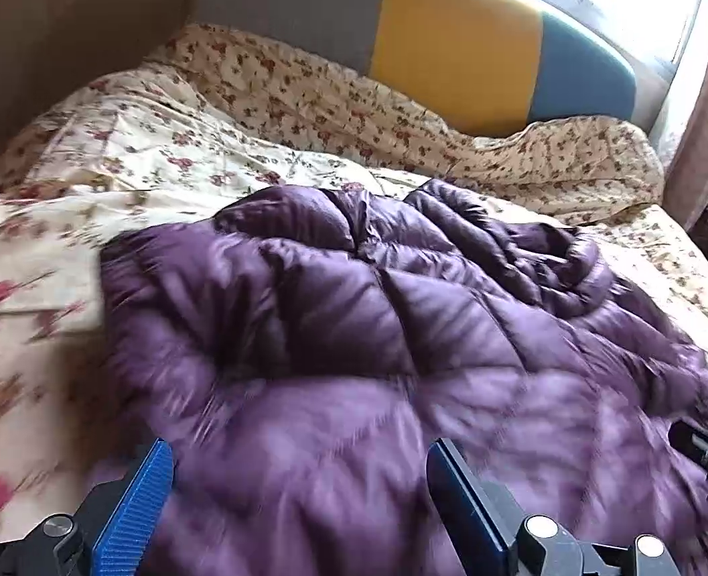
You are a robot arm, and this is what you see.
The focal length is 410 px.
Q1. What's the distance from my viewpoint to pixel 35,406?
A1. about 13.3 centimeters

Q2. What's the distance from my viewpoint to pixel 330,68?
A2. about 71.8 centimeters

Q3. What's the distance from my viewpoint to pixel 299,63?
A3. about 71.1 centimeters

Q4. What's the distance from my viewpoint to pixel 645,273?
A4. about 61.6 centimeters

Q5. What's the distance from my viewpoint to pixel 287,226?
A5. about 20.3 centimeters

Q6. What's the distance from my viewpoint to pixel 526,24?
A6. about 76.5 centimeters

